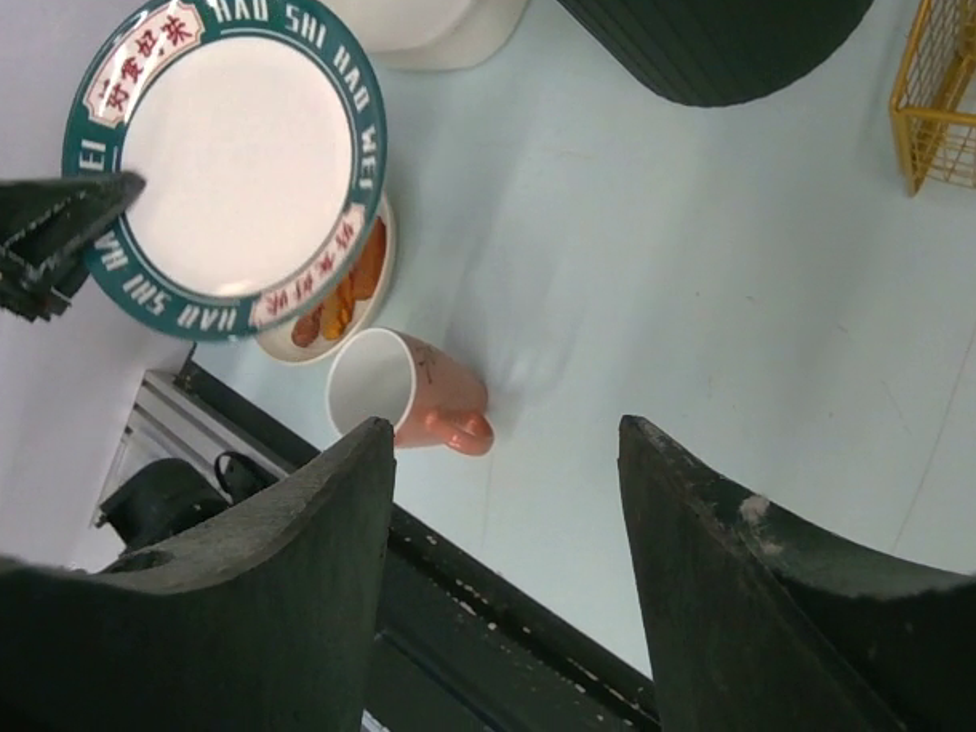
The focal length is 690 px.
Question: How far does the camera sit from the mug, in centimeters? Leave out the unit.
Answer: 51.8

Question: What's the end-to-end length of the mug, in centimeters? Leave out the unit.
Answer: 11.5

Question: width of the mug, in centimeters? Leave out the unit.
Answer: 7.0

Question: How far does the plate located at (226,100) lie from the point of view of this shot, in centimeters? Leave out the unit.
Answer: 38.5

